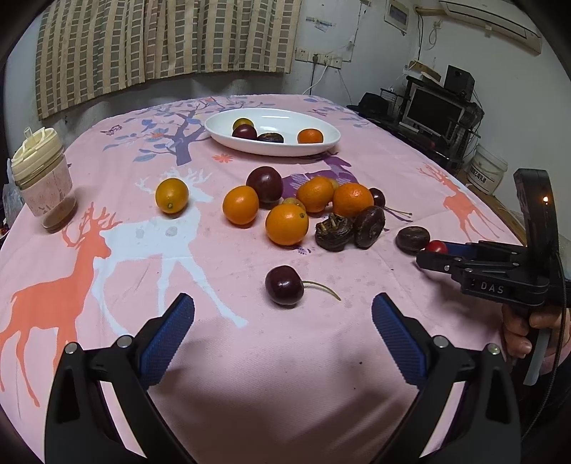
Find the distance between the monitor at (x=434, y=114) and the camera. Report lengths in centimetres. 108
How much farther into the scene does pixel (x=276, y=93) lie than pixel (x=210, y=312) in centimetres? 96
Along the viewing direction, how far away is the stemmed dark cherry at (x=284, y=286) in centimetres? 14
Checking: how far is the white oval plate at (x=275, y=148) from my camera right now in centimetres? 29
